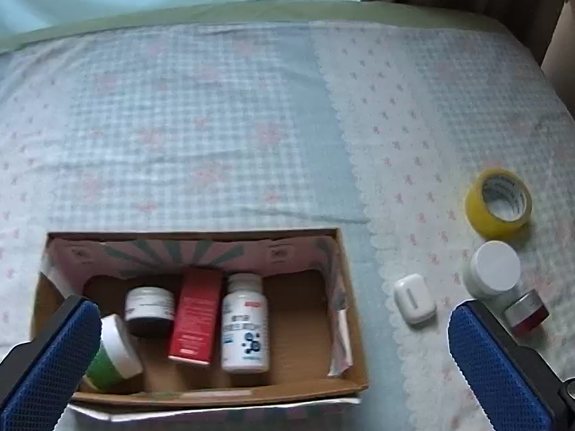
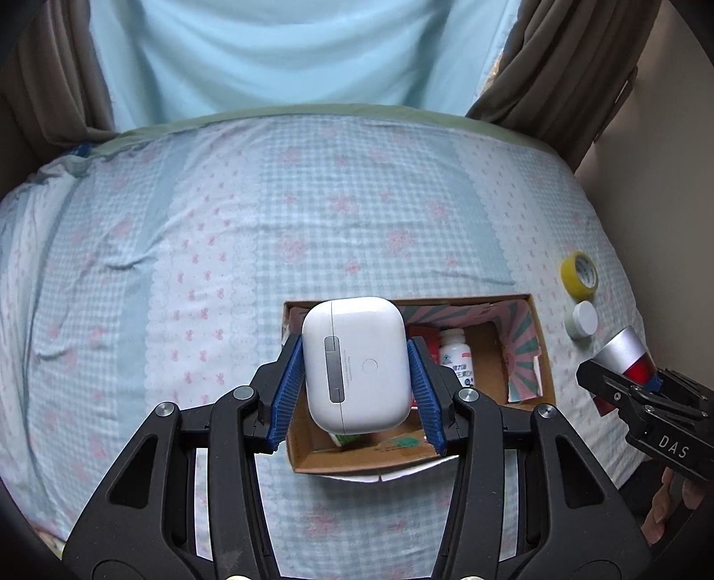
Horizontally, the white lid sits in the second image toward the right.
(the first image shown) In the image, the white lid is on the right.
